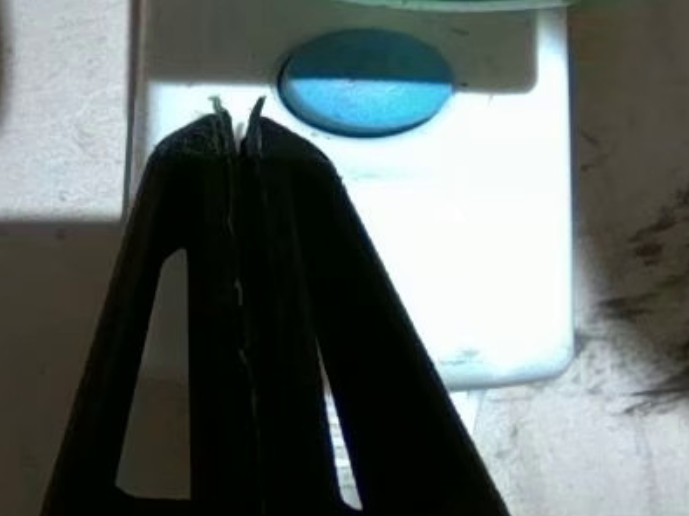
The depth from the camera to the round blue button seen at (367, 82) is 0.15 m.
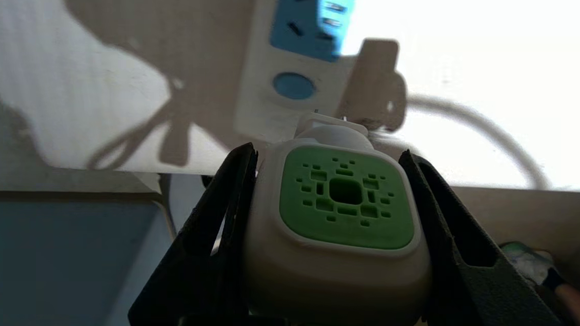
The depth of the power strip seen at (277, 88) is 0.20 m.
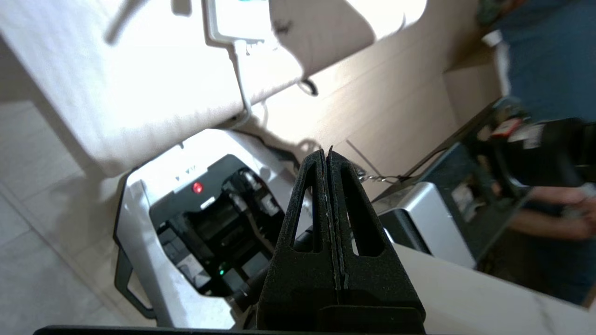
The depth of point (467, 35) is 1.49 m.
